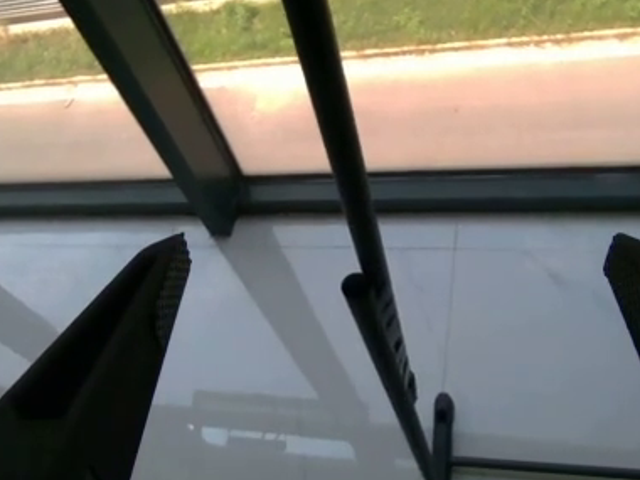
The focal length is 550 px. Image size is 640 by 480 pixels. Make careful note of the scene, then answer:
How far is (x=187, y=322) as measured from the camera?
1.06 metres

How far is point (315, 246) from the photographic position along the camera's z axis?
1102 mm

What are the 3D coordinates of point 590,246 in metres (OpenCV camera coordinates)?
(0.502, 0.012, 0.984)

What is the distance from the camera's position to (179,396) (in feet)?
3.21

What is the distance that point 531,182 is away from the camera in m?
1.06

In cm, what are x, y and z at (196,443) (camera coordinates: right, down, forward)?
(-20.7, 34.6, 92.5)

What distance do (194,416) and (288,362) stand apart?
0.612 feet

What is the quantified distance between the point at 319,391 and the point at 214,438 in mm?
192

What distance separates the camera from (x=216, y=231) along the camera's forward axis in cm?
115.8

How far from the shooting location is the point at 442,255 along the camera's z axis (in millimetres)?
1033

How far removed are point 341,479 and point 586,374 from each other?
428 mm

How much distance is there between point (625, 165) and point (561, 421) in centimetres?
58.1

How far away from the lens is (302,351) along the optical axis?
3.204 ft

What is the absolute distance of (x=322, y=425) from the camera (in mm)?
896

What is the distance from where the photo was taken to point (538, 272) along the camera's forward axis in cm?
96.7

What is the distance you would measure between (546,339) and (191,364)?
631mm

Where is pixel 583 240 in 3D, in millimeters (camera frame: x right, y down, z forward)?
(487, 0, 981)

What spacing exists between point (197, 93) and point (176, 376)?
538 millimetres
